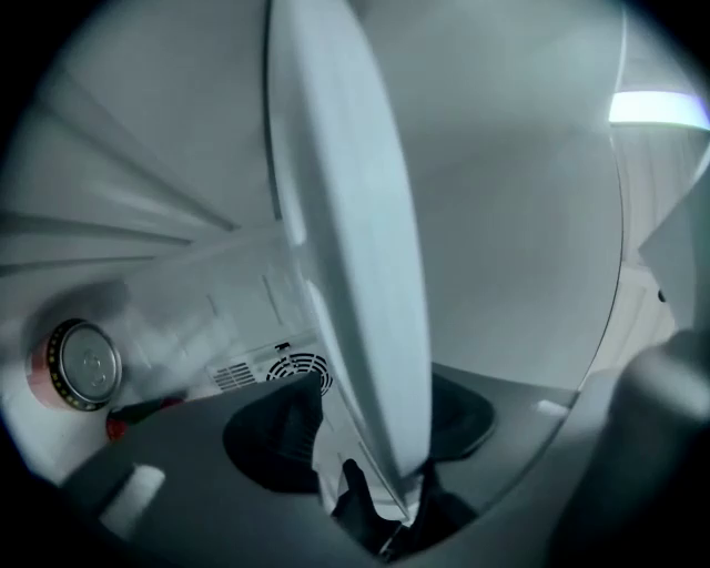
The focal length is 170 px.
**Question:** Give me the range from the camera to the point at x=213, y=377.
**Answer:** Around 12.2 cm

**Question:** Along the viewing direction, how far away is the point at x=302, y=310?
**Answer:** Around 15.4 cm

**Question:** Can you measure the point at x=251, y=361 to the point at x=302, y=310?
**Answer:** Around 7.2 cm

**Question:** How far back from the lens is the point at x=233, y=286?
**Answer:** Around 12.6 cm

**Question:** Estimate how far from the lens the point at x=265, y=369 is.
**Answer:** Around 14.4 cm

